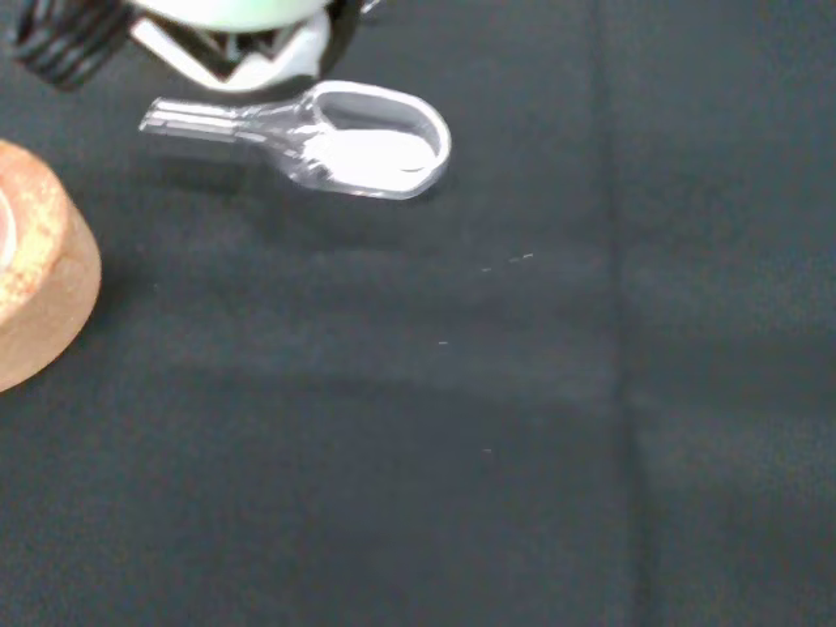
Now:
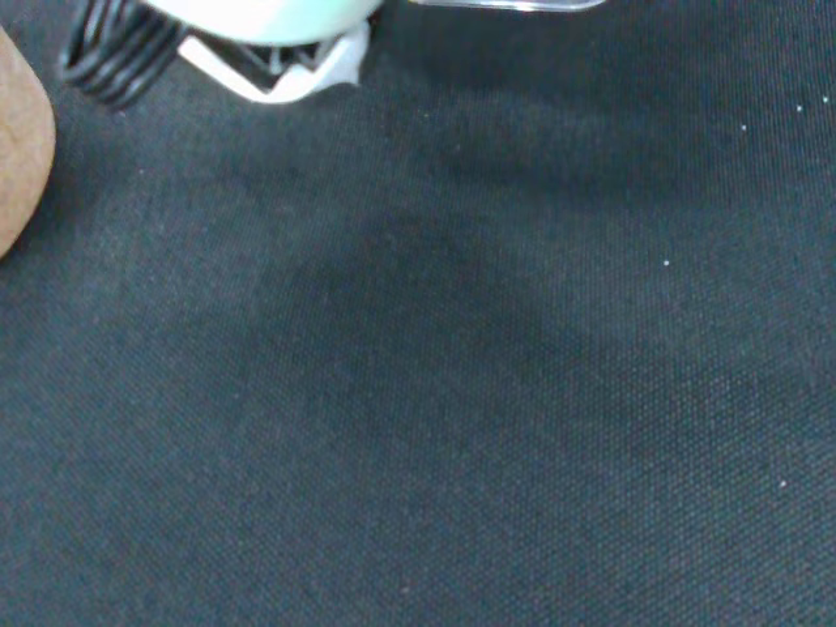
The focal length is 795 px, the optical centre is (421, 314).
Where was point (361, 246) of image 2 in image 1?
[285, 331]
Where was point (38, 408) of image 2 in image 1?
[109, 422]
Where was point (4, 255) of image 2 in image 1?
[78, 334]
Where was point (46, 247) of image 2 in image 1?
[103, 330]
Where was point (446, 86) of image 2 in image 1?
[333, 237]
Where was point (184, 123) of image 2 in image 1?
[180, 255]
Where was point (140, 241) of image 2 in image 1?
[159, 327]
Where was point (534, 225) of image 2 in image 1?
[379, 321]
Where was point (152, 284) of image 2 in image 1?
[168, 352]
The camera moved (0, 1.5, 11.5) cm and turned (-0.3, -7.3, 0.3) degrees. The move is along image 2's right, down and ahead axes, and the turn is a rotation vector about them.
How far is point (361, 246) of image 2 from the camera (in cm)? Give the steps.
Same point in image 1: (285, 331)
Lens distortion: small
Corrected for the turn = (285, 331) rotated by (0.3, 7.3, -0.3) degrees = (388, 327)
Shift in y = 327 − 246 = 81 px
Pixels from centre = 327 − 314 = 13 px
Depth = (focal length × move down − pixels from centre × move ahead) ÷ shift = (795 × 1.5 − 13 × 11.5) ÷ 81 = (1192.5 − 149.5) ÷ 81 = 1043 ÷ 81 = 12.9 cm
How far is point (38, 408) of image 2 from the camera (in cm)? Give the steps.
Same point in image 1: (109, 422)
Lens distortion: small
Corrected for the turn = (109, 422) rotated by (0.3, 7.3, -0.3) degrees = (222, 415)
Shift in x = 222 − 38 = 184 px
Pixels from centre = 222 − 421 = -199 px
Depth = (focal length × move right − pixels from centre × move ahead) ÷ shift = (795 × 0 − (-199) × 11.5) ÷ 184 = (0 − (-2288.5)) ÷ 184 = 2288.5 ÷ 184 = 12.4 cm
